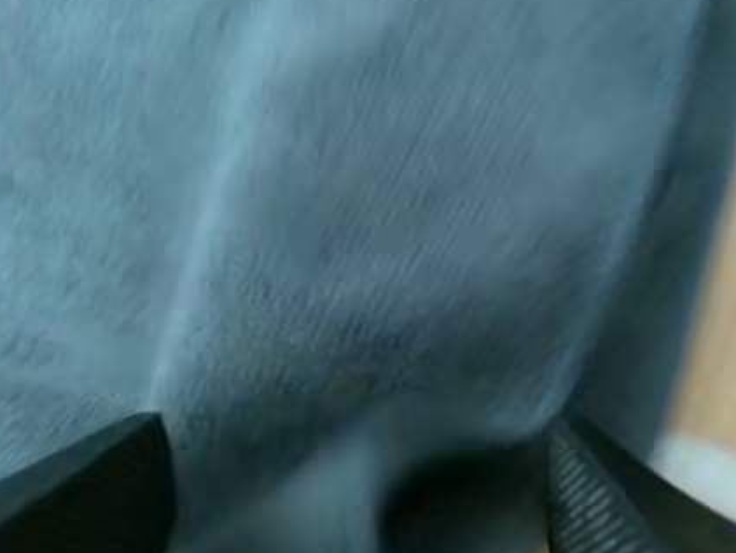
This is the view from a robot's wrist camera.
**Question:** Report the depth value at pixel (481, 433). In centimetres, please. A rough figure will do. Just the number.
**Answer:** 14

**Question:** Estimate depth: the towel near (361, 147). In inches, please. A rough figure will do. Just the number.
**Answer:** 6

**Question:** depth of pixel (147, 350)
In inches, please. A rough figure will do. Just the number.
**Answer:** 7

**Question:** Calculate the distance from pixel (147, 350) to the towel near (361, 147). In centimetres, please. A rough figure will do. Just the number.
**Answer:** 8

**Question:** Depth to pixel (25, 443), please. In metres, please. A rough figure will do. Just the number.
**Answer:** 0.18

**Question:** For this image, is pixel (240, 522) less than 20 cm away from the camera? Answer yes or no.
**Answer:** Yes

